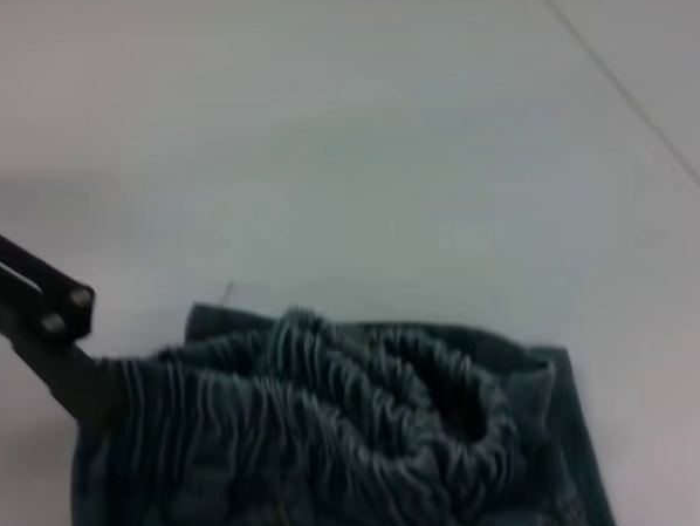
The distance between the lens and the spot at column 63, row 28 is 17.6 in.
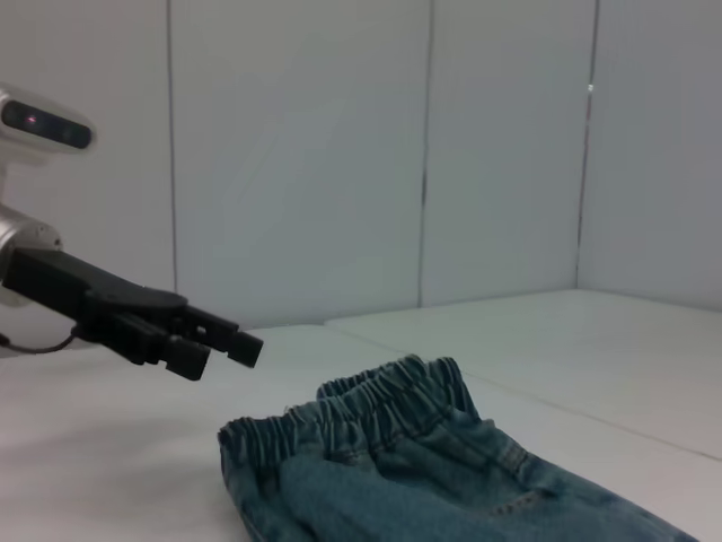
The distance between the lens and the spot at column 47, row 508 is 16.5 in.
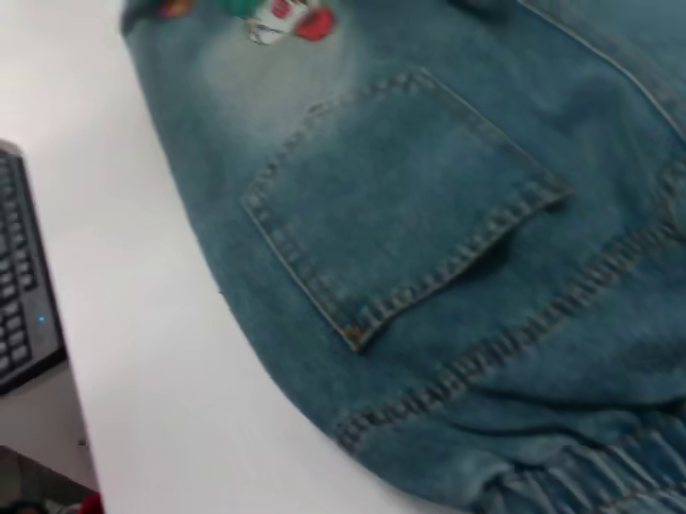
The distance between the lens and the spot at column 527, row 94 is 12.5 in.
